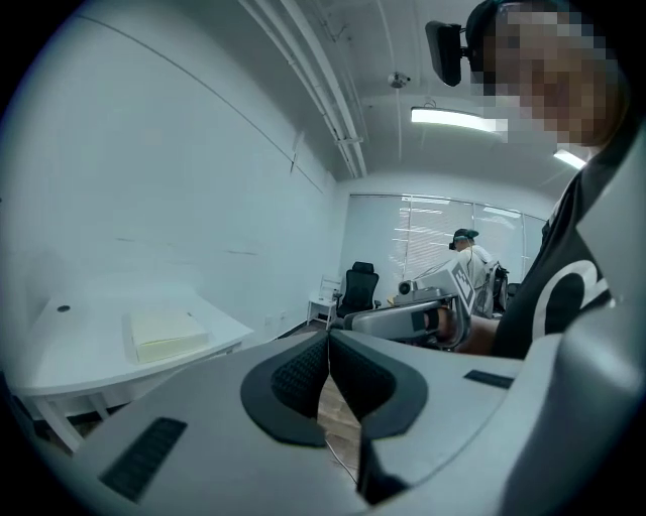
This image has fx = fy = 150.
Operator: Camera-to-point at (364, 185) range?
[a] 2.54 metres
[b] 4.89 metres
Robot: [a] 2.54 metres
Operator: The point at (250, 206) is how far from the camera?
[a] 0.76 metres
[b] 1.17 metres
Robot: [b] 1.17 metres
Operator: What's the distance to the point at (403, 247) from the camera position?
[a] 3.97 metres
[b] 2.26 metres
Robot: [b] 2.26 metres
Operator: how far apart the point at (403, 247) and the point at (253, 214)
[a] 2.14 metres
[b] 1.19 metres
[c] 3.87 metres
Robot: [a] 2.14 metres
Operator: Which is closer: the point at (253, 214), the point at (313, 223)?
[a] the point at (313, 223)
[b] the point at (253, 214)
Robot: [b] the point at (253, 214)
Operator: I'd like to know the distance between the point at (364, 185) and the point at (209, 167).
[a] 2.39 metres
[b] 1.15 metres
[c] 5.00 metres
Robot: [a] 2.39 metres
Operator: Which is at a greater distance from the camera, the point at (209, 167) or the point at (293, 186)?
[a] the point at (293, 186)
[b] the point at (209, 167)
Robot: [a] the point at (293, 186)
Operator: I'd like to know the distance between the point at (293, 186) and the point at (313, 223).
[a] 0.63 metres
[b] 0.34 metres
Robot: [a] 0.63 metres
